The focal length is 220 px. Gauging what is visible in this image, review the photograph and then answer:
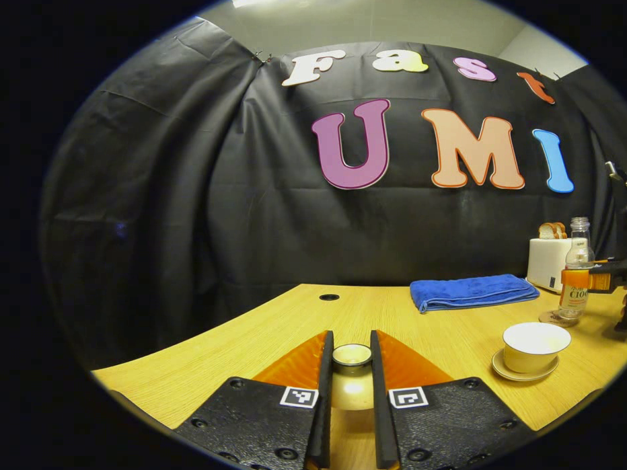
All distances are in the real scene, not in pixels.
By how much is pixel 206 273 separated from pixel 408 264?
621 millimetres

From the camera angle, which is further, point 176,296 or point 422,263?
point 422,263

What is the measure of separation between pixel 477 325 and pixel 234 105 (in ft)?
3.47

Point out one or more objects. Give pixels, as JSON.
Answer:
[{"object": "teacup", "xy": [535, 345]}, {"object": "round coaster", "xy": [552, 318]}]

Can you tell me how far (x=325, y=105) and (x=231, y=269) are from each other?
0.72m

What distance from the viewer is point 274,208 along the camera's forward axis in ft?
2.33

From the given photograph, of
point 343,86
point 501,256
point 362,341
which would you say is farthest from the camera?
point 343,86

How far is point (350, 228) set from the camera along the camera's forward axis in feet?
2.21

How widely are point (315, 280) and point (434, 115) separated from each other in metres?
0.74

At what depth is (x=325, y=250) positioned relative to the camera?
704mm

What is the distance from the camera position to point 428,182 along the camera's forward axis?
21.72 inches

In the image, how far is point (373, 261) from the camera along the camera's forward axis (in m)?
0.65

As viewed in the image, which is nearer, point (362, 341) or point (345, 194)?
point (362, 341)

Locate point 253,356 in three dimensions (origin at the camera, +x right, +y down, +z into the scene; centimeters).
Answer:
(-8.9, 18.3, 24.2)

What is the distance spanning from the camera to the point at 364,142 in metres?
0.58

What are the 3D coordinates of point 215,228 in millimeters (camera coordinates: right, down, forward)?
(-309, -24, 628)

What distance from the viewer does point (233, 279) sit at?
25.38 inches

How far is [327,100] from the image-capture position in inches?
26.23
